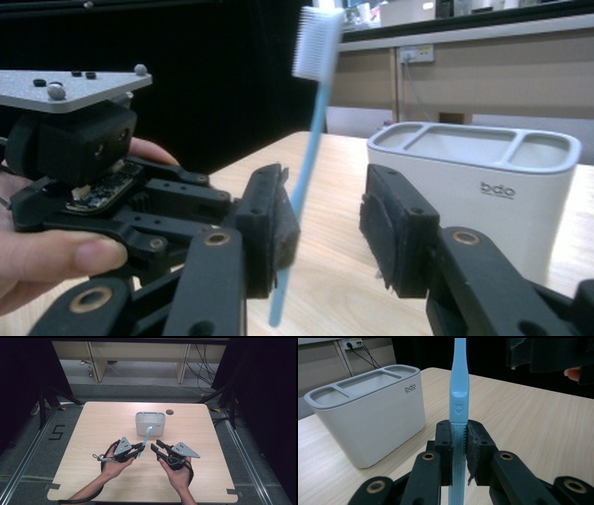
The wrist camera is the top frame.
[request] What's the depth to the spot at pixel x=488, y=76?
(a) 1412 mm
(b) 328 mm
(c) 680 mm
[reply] (a) 1412 mm
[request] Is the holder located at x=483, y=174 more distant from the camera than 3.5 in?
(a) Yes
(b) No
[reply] (a) Yes
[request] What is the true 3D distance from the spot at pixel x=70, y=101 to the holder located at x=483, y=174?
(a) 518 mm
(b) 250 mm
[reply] (b) 250 mm
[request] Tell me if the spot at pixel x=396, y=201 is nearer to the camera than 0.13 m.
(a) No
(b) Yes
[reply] (b) Yes
